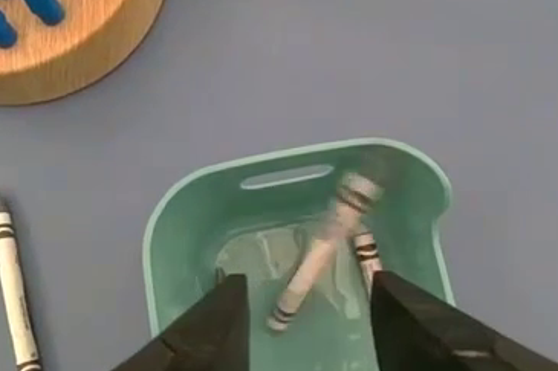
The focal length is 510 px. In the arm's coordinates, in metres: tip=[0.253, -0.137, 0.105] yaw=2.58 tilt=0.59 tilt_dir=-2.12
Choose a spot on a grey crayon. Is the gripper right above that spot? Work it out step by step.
Grey crayon: pixel (312, 258)
Where the gripper would land: (288, 322)
Gap right in the picture ~ 0.010 m
Gap up in the picture ~ 0.027 m
Picture right, in the arm's axes = (cos(yaw), sin(yaw)) = (cos(2.58), sin(2.58)) = (-0.846, 0.533)
Picture up, in the arm's axes = (-sin(yaw), cos(yaw)) = (-0.533, -0.846)
Move = gap right * picture right + gap up * picture up = 0.010 * (-0.846, 0.533) + 0.027 * (-0.533, -0.846) = (-0.023, -0.018) m
Goal = tip + move = (0.253, -0.137) + (-0.023, -0.018) = (0.230, -0.155) m
Length of the move = sqrt((-0.023)**2 + (-0.018)**2) = 0.029 m
Lined up (within 0.02 m)? 0.029 >= 0.02, so no
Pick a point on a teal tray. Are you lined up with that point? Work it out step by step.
Teal tray: pixel (175, 211)
Where the gripper would land: (288, 322)
Gap right in the picture ~ -0.042 m
Gap up in the picture ~ 0.036 m
Picture right, in the arm's axes = (cos(yaw), sin(yaw)) = (cos(2.58), sin(2.58)) = (-0.846, 0.533)
Picture up, in the arm's axes = (-sin(yaw), cos(yaw)) = (-0.533, -0.846)
Move = gap right * picture right + gap up * picture up = -0.042 * (-0.846, 0.533) + 0.036 * (-0.533, -0.846) = (0.016, -0.053) m
Goal = tip + move = (0.253, -0.137) + (0.016, -0.053) = (0.269, -0.190) m
Length of the move = sqrt(0.016**2 + (-0.053)**2) = 0.055 m
Lined up (within 0.02 m)? 0.055 >= 0.02, so no
